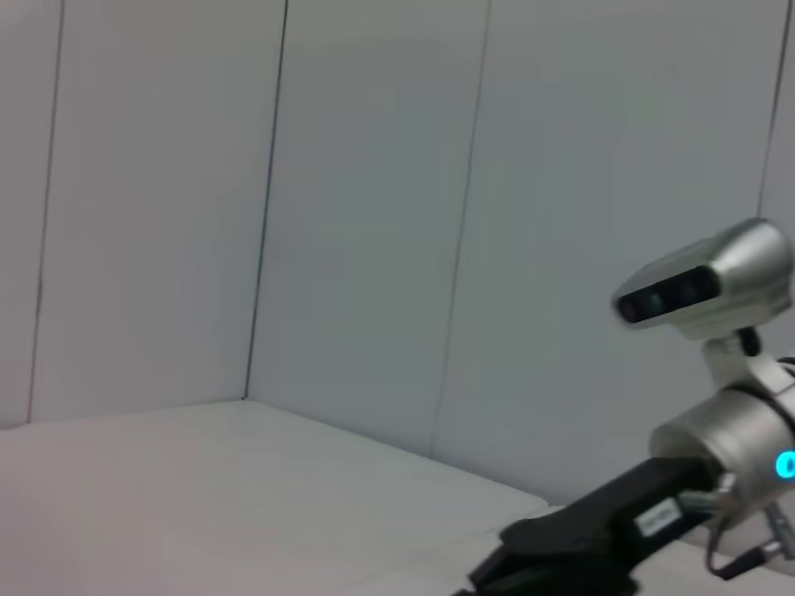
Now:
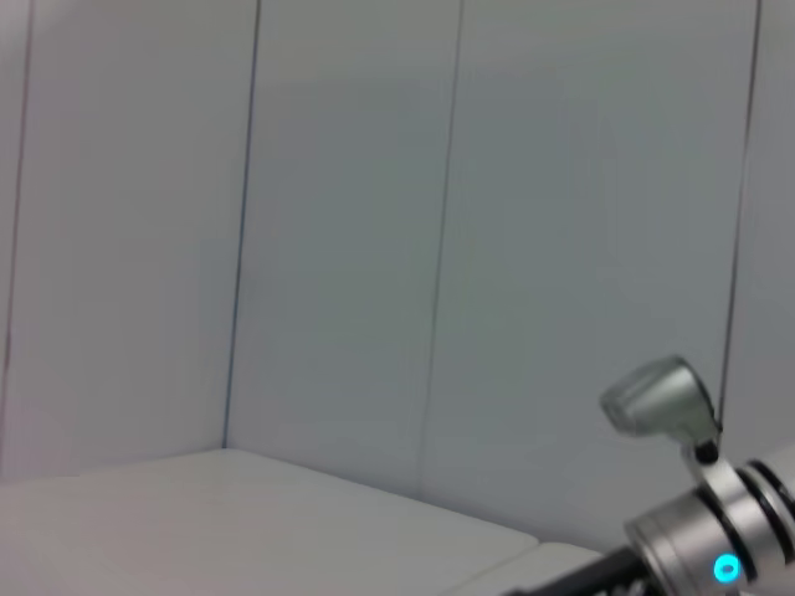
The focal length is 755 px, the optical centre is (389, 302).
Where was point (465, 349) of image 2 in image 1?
[483, 315]
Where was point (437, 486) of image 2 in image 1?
[450, 446]
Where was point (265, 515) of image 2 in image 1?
[282, 465]
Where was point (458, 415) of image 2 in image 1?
[474, 379]
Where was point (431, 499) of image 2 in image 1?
[443, 459]
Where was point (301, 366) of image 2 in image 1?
[322, 325]
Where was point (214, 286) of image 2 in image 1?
[240, 242]
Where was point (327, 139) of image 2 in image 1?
[357, 101]
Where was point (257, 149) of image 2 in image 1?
[288, 109]
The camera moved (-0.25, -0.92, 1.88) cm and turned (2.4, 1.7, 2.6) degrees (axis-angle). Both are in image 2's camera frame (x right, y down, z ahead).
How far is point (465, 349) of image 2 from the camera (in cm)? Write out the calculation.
Match in image 1: (483, 315)
Lens distortion: small
Without the rotation = (483, 315) rotated by (-2.4, -1.7, -2.6) degrees = (462, 343)
Shift in y = 343 − 349 = -6 px, too small to triangulate
Depth ≈ 106.3 cm
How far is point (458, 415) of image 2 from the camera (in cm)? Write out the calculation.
Match in image 1: (474, 379)
Lens distortion: small
Without the rotation = (474, 379) rotated by (-2.4, -1.7, -2.6) degrees = (456, 407)
Shift in y = 407 − 415 = -8 px, too small to triangulate
Depth ≈ 106.4 cm
